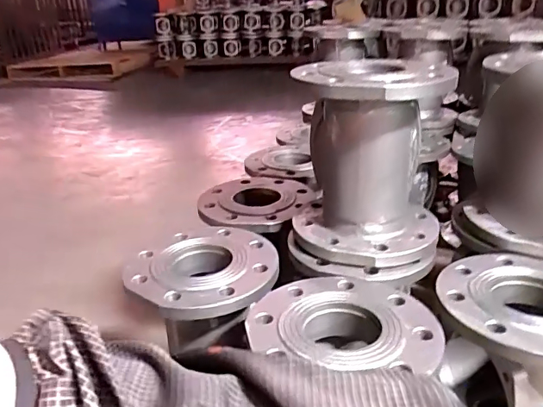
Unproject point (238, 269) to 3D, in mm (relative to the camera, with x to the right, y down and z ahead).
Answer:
(-41, 82, 600)

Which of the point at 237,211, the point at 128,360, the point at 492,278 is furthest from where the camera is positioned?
the point at 237,211

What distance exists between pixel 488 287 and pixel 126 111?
2528 millimetres

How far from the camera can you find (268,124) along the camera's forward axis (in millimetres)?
2289

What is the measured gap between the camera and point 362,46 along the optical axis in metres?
1.15

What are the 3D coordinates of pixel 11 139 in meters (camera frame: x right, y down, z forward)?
(-1.226, -0.303, 2.275)

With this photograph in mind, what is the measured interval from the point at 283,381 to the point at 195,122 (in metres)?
2.33

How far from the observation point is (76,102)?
8.902ft

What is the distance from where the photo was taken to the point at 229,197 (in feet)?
2.67

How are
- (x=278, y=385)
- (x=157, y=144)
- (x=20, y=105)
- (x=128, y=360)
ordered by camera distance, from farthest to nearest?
(x=20, y=105) → (x=157, y=144) → (x=128, y=360) → (x=278, y=385)

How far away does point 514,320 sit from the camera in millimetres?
484

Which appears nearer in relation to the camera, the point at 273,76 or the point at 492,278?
the point at 492,278

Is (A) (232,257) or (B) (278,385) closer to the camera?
(B) (278,385)

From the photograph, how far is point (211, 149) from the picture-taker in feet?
7.43

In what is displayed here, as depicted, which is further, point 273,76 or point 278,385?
point 273,76

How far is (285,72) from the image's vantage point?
2.54 meters

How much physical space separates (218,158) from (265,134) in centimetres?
29.4

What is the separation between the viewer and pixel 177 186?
190.2cm

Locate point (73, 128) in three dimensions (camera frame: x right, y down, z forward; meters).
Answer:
(-0.980, -0.374, 2.390)

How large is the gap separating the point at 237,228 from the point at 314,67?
252 millimetres

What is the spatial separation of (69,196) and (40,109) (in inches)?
33.76

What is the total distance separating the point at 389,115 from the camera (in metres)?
0.54

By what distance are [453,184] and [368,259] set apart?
80.9cm
